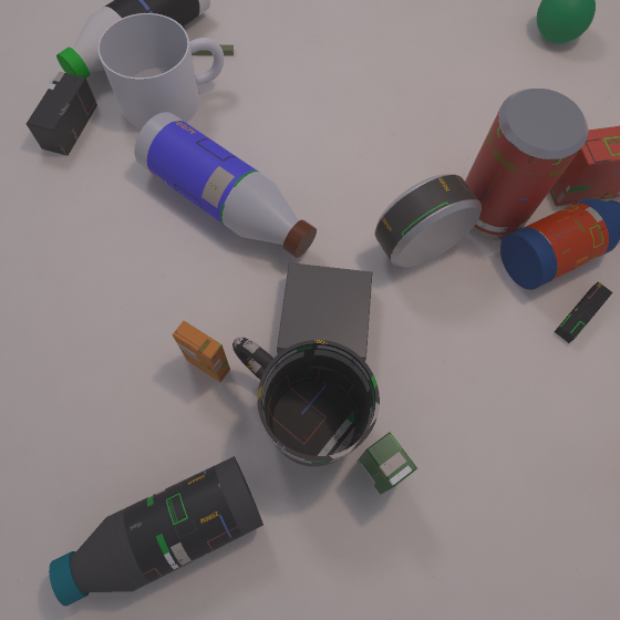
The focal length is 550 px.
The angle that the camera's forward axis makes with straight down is 23°.
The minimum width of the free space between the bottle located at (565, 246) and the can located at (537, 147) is 0.2 in.
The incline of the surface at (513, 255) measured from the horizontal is 90°.
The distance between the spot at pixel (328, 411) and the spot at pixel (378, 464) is 3.1 in.
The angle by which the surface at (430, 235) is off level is 90°.
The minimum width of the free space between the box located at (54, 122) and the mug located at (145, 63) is 0.9 in.
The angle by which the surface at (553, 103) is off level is 0°.
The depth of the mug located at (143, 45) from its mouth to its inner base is 2.4 in.
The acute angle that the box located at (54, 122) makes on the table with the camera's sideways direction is 74°.
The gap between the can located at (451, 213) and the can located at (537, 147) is 0.3 in.
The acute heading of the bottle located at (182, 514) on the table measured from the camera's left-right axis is 26°.
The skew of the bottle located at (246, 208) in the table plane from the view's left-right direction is 38°.
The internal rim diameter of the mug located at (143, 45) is 3.0 in.
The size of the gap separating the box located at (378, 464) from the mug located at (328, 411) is 0.2 in.
